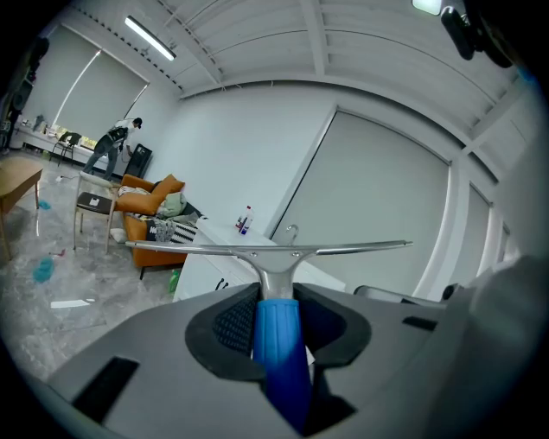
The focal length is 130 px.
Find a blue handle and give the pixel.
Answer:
[279, 344]

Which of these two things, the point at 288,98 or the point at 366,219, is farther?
the point at 288,98

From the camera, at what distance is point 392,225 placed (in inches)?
38.24

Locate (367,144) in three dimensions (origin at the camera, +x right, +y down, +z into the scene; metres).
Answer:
(1.000, -0.811, 1.125)

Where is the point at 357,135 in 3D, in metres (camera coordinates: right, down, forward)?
(0.928, -0.946, 1.167)

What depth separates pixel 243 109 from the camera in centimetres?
153.0

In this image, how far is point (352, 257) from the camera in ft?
3.463

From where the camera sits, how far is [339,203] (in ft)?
3.794

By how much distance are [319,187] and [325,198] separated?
0.399 ft

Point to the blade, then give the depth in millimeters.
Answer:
(266, 250), 121 millimeters

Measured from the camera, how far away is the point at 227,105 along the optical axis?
1679 mm

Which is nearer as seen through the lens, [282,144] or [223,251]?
[223,251]

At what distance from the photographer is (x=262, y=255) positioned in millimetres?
116

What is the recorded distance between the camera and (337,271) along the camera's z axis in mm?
1079

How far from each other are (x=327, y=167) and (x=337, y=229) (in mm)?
640

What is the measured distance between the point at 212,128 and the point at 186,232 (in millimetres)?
1672

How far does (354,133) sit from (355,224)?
40.67 inches

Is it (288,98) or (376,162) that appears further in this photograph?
(288,98)

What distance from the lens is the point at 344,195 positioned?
1.149m
